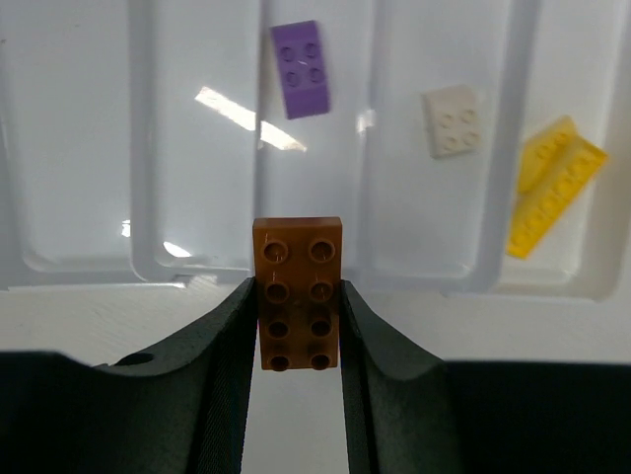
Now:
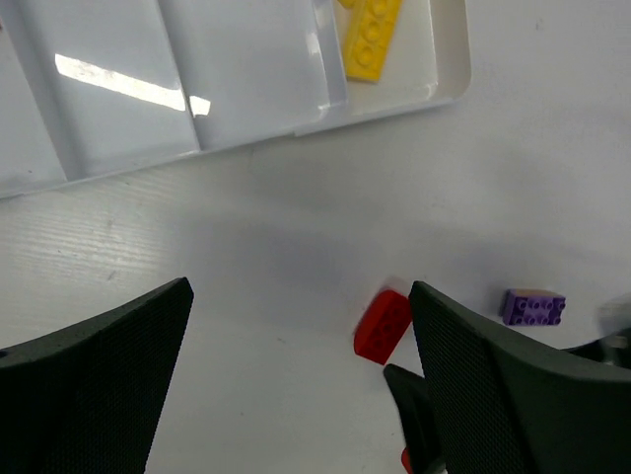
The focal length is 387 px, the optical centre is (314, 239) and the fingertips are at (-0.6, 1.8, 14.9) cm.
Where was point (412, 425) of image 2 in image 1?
out of view
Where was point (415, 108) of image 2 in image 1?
[555, 300]
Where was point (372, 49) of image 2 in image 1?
[528, 234]
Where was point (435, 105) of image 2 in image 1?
[575, 302]
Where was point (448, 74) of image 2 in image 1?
[593, 276]
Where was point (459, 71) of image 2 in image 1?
[608, 279]
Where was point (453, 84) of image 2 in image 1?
[596, 285]
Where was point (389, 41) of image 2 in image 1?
[546, 231]
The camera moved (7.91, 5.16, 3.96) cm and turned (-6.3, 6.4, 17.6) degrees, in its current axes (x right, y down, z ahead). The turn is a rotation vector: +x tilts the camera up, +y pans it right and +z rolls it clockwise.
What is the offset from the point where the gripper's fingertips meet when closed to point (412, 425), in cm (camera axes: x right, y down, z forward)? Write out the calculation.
Same point in image 1: out of view, so can't triangulate
Depth by eye ≈ 24.3 cm
Right of the camera = (x - centre x) × depth / focal length = (412 - 314) × 24.3 / 387 = 6.2 cm
Down from the camera = (y - centre y) × depth / focal length = (425 - 239) × 24.3 / 387 = 11.7 cm
Offset = (right, down, depth) - fingertips = (6.2, 11.7, 24.3) - (-0.6, 1.8, 14.9) = (6.8, 9.9, 9.4) cm
Between the fingers? no
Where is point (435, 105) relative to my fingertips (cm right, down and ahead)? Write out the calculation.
Same point in image 1: (575, 302)
Lens distortion: small
With the camera's turn undone = (575, 302) rotated by (6.3, -6.4, -17.6) degrees = (517, 187)
Shift in x = 517 - 435 = 82 px
Pixels from centre = 517 - 314 = 203 px
Depth = (focal length × move right - pixels from centre × move ahead) / shift = (387 × 7.91 - 203 × 3.96) / 82 = (3061.17 - 803.88) / 82 = 2257.29 / 82 = 27.5 cm
Right of the camera = (x - centre x) × depth / focal length = (435 - 314) × 27.5 / 387 = 8.6 cm
Down from the camera = (y - centre y) × depth / focal length = (105 - 239) × 27.5 / 387 = -9.5 cm
Offset = (right, down, depth) - fingertips = (8.6, -9.5, 27.5) - (-0.6, 1.8, 14.9) = (9.2, -11.3, 12.6) cm
Between the fingers? no
